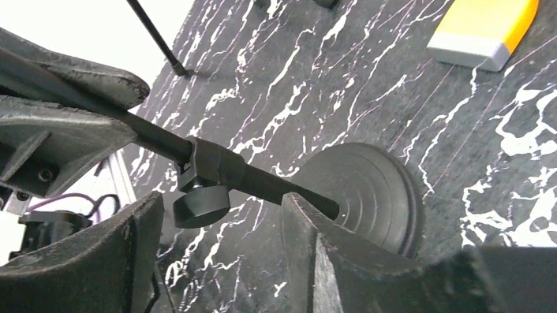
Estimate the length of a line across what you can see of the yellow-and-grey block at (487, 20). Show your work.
Actual span ≈ 4.7 cm
Edge pixels: (455, 0), (519, 41)
Span in the image = √((519 − 455)² + (41 − 0)²) = 76 px
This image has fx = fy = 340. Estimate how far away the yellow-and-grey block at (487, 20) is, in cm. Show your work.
Depth = focal length × actual span ÷ span in the image = 340 × 4.7 ÷ 76 = 21.0 cm
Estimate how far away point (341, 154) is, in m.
0.277
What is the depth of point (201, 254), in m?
0.380
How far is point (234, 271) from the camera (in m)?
0.333
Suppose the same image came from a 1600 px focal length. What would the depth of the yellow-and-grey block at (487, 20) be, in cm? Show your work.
Depth = focal length × actual span ÷ span in the image = 1600 × 4.7 ÷ 76 = 98.9 cm
